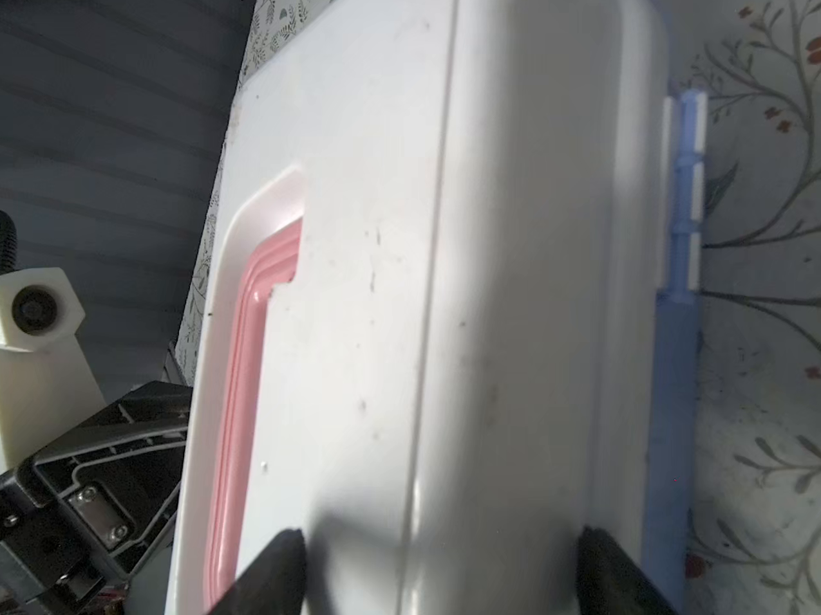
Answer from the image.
what's the in-plane offset to the pink handle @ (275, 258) from the tool tip's line
(in meters)
left 0.050, then up 0.041

how far till the fingertips are even with the pink handle
(in meters) Digits only.
0.062

